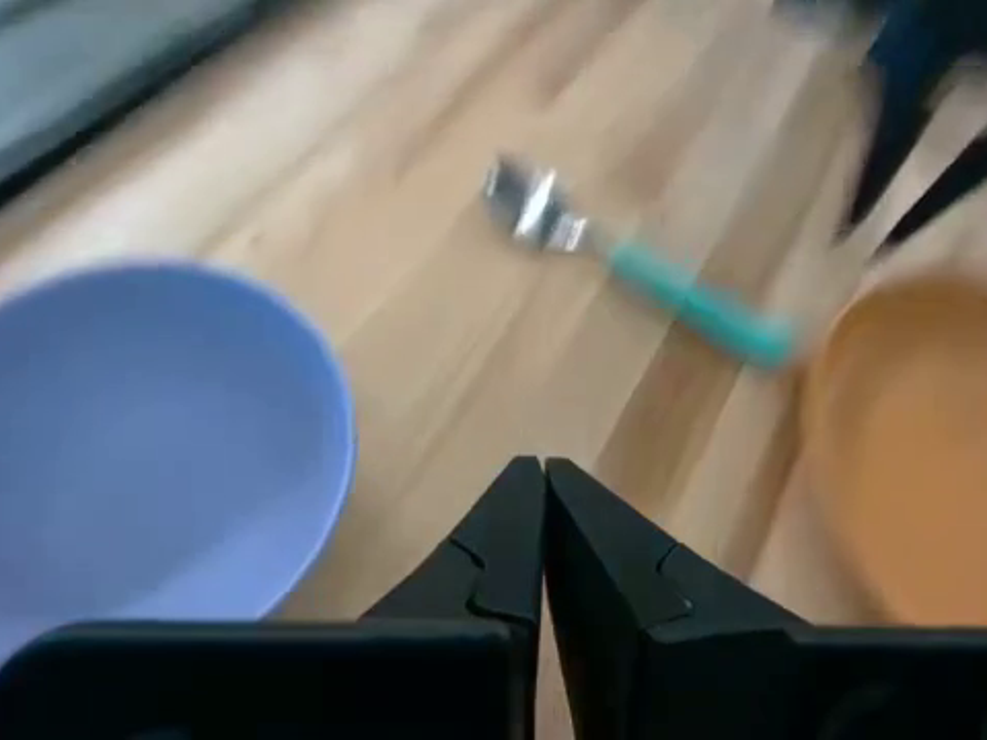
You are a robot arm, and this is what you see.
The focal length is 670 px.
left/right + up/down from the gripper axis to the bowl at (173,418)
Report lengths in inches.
left by 5.6 / down by 2.1
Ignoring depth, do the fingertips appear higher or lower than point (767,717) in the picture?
higher
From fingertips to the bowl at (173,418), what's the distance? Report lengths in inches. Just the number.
8.4
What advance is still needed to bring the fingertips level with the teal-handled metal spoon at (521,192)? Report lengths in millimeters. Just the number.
312
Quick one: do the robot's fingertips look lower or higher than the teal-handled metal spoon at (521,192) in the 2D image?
lower
